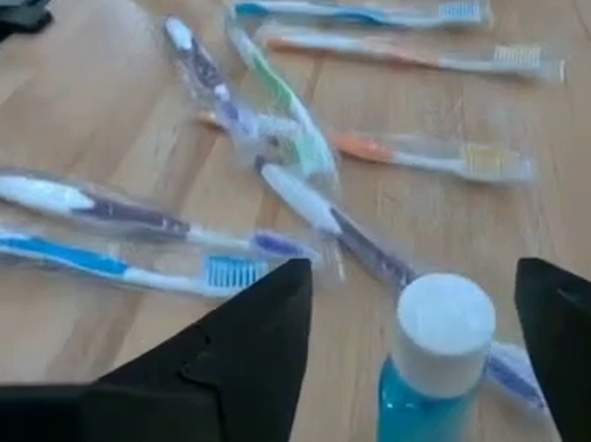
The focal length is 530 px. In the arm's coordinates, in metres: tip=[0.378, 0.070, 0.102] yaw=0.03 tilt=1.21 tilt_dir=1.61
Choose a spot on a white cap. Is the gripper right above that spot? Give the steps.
White cap: pixel (446, 320)
Spot straight below the gripper: (410, 317)
Gap right in the image ≈ 0.008 m
Gap up in the image ≈ 0.000 m
Image right, in the arm's axes = (cos(yaw), sin(yaw)) = (cos(0.03), sin(0.03)) = (1.000, 0.030)
Image up, in the arm's axes = (-sin(yaw), cos(yaw)) = (-0.030, 1.000)
Move = gap right · image right + gap up · image up = 0.008 · (1.000, 0.030) + 0.000 · (-0.030, 1.000) = (0.008, 0.000) m
Target = tip + move = (0.378, 0.070) + (0.008, 0.000) = (0.386, 0.070) m
Distance to move = √(0.008² + 0.000²) = 0.008 m
Lined up (within 0.02 m)? 0.008 < 0.02, so yes
